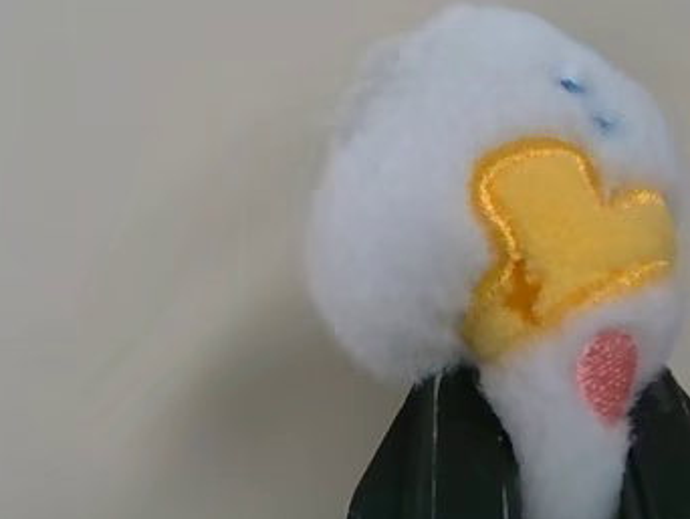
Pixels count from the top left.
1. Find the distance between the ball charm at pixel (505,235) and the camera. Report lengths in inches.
The depth is 2.9 inches.
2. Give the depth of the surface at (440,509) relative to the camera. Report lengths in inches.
Maybe 2.5 inches.
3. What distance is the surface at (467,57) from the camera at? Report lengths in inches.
3.3 inches or so.
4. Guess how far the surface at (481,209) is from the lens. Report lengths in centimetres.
7.5 centimetres, roughly.
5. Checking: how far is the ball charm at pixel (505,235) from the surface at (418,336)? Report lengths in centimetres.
About 1.4 centimetres apart.
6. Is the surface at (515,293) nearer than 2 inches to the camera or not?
no
